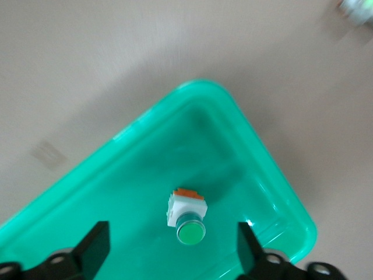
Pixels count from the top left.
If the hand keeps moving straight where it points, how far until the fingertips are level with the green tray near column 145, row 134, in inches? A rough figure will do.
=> 3 inches
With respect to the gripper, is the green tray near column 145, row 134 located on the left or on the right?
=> Left
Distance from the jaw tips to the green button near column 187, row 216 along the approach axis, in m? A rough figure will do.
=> 0.07 meters
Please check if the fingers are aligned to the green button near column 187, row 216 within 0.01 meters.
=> No
